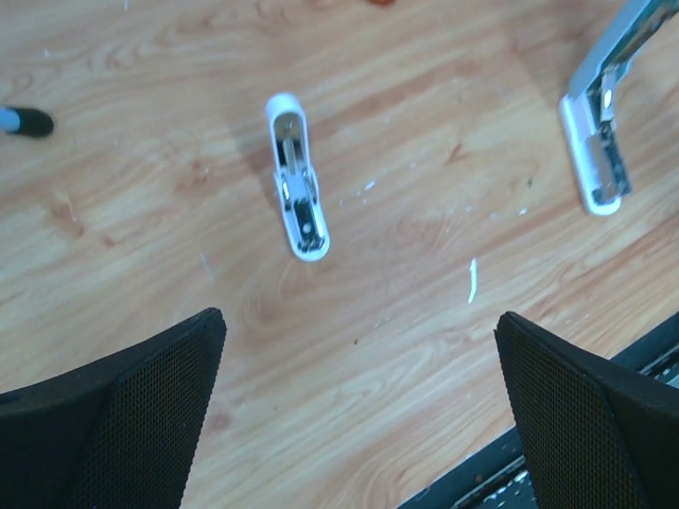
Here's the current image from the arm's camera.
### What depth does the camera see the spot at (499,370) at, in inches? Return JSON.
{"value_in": 13.4}

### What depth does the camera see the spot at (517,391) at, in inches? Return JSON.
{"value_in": 5.0}

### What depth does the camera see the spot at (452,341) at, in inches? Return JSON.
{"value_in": 13.3}

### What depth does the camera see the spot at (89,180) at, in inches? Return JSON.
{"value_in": 12.5}

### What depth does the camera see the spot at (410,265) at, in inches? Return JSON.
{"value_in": 13.4}

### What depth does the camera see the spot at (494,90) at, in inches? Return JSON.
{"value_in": 14.6}

